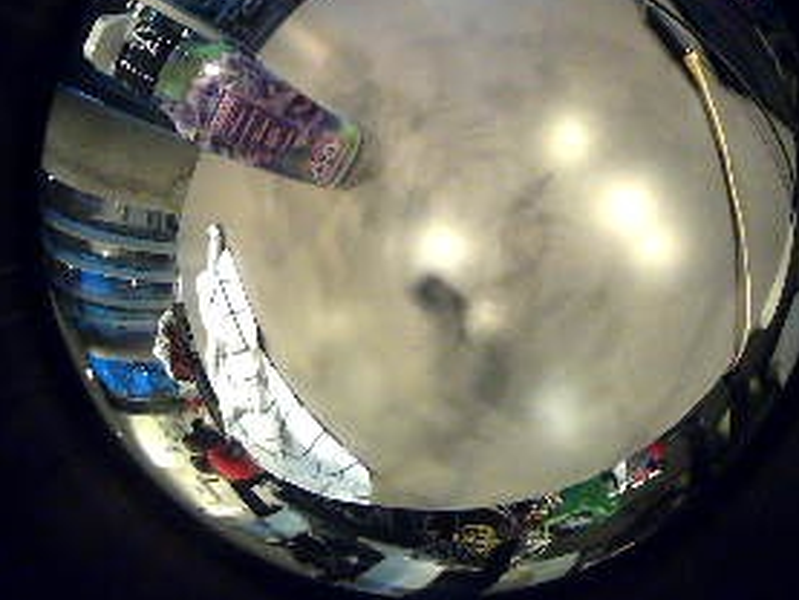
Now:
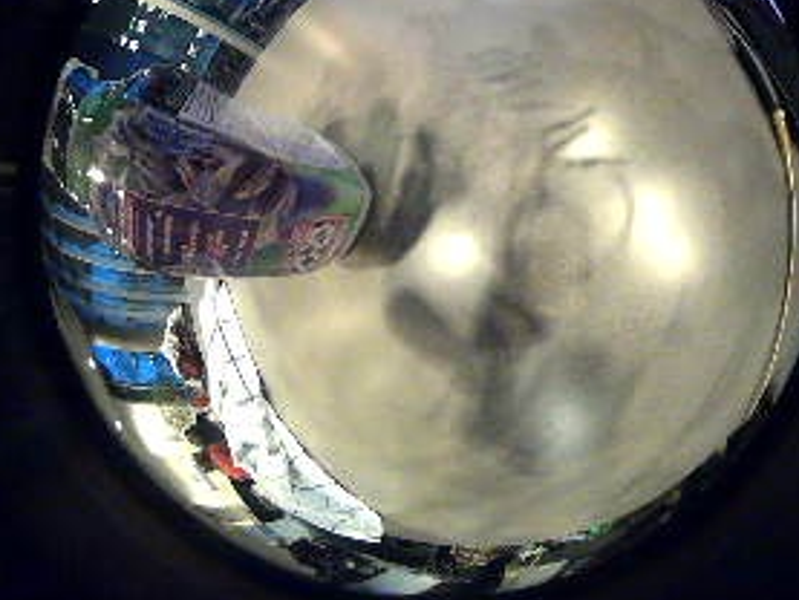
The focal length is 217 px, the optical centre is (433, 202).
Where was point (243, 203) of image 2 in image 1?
[295, 115]
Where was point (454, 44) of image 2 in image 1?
[418, 42]
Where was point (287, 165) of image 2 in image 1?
[317, 103]
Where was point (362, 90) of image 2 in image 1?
[354, 75]
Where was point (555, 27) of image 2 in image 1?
[486, 26]
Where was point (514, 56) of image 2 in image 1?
[456, 47]
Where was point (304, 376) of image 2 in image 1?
[300, 300]
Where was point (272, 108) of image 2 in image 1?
hidden
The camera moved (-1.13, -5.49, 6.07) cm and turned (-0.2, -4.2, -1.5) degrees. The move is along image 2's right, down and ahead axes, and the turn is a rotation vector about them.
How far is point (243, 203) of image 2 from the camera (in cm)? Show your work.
Match in image 1: (295, 115)
Lens distortion: too large to triangulate
Depth ~ 5.6 cm
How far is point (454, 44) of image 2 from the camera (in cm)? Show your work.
Match in image 1: (418, 42)
Lens distortion: too large to triangulate
Depth ~ 13.1 cm
